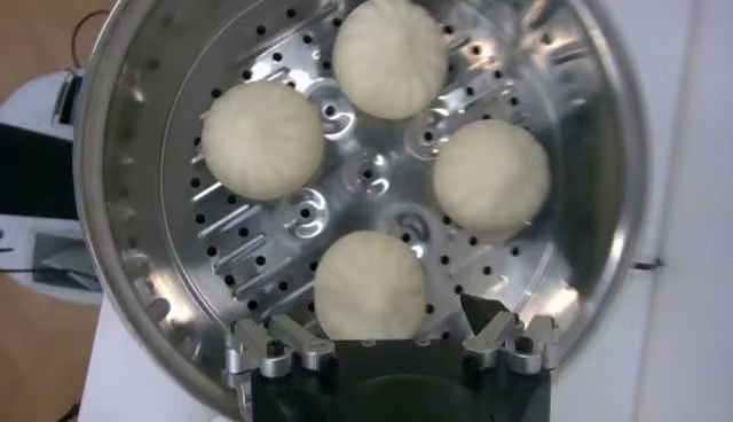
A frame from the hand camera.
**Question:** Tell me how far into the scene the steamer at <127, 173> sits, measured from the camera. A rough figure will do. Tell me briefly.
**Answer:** Maybe 22 centimeters.

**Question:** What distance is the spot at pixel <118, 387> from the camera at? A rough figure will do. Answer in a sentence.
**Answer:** It's roughly 39 centimeters from the lens.

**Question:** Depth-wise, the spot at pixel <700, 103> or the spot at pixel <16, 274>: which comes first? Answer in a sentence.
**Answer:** It looks like the spot at pixel <700, 103> is nearer.

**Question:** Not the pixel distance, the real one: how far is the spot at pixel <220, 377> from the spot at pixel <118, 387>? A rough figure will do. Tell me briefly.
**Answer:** About 29 centimeters apart.

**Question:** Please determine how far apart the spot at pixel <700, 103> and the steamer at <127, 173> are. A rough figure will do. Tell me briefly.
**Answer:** roughly 54 centimeters

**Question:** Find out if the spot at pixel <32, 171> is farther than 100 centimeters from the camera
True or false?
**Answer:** False.

